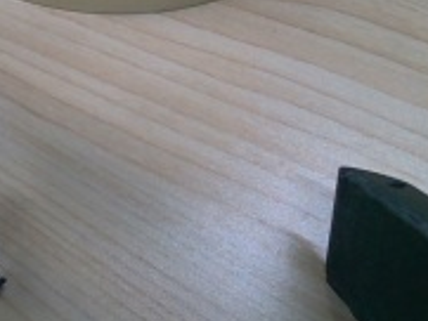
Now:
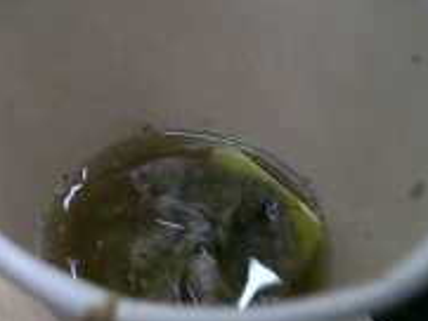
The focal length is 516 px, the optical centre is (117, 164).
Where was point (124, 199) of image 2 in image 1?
out of view
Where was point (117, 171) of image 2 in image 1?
out of view
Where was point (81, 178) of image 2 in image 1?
out of view
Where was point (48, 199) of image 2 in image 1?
out of view
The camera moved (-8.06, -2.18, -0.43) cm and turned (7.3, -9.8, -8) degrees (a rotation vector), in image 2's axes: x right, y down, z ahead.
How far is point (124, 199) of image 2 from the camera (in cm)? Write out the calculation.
In image 1: out of view, so can't triangulate
Estimated depth ≈ 9.9 cm
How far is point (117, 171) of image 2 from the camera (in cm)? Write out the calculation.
In image 1: out of view, so can't triangulate
Estimated depth ≈ 10.2 cm
